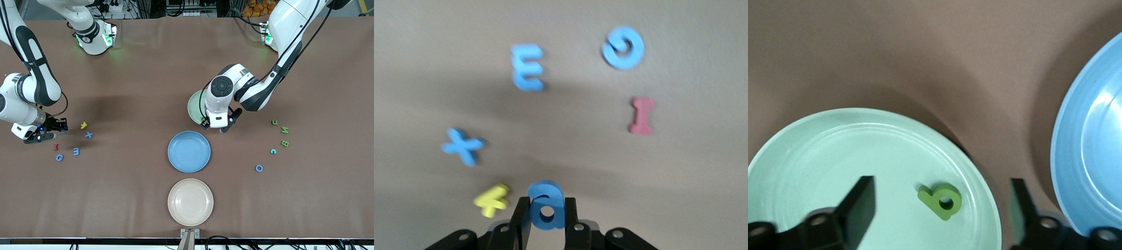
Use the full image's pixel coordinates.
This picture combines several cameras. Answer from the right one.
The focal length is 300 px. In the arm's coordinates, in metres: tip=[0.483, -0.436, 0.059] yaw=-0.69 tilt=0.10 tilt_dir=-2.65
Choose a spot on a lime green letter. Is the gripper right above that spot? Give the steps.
Lime green letter: at (942, 200)
Spot straight below the gripper: (949, 158)
Offset right in the picture ≈ -0.007 m
Offset up in the picture ≈ -0.036 m
Picture right, in the arm's axes = (cos(yaw), sin(yaw)) = (cos(-0.69), sin(-0.69)) = (0.771, -0.637)
Picture up, in the arm's axes = (-sin(yaw), cos(yaw)) = (0.637, 0.771)
Move = offset right × picture right + offset up × picture up = -0.007 × (0.771, -0.637) + (-0.036) × (0.637, 0.771) = (-0.028, -0.023) m
Target = tip + move = (0.483, -0.436) + (-0.028, -0.023) = (0.455, -0.459) m
Length of the move = √((-0.028)² + (-0.023)²) = 0.036 m
Lined up (within 0.02 m)? 0.036 ≥ 0.02, so no
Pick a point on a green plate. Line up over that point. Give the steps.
Green plate: at (806, 150)
Spot straight below the gripper: (949, 158)
Offset right in the picture ≈ -0.108 m
Offset up in the picture ≈ 0.004 m
Picture right, in the arm's axes = (cos(yaw), sin(yaw)) = (cos(-0.69), sin(-0.69)) = (0.771, -0.637)
Picture up, in the arm's axes = (-sin(yaw), cos(yaw)) = (0.637, 0.771)
Move = offset right × picture right + offset up × picture up = -0.108 × (0.771, -0.637) + 0.004 × (0.637, 0.771) = (-0.081, 0.072) m
Target = tip + move = (0.483, -0.436) + (-0.081, 0.072) = (0.402, -0.364) m
Length of the move = √((-0.081)² + 0.072²) = 0.108 m
Already lined up (within 0.02 m)? 0.108 ≥ 0.02, so no
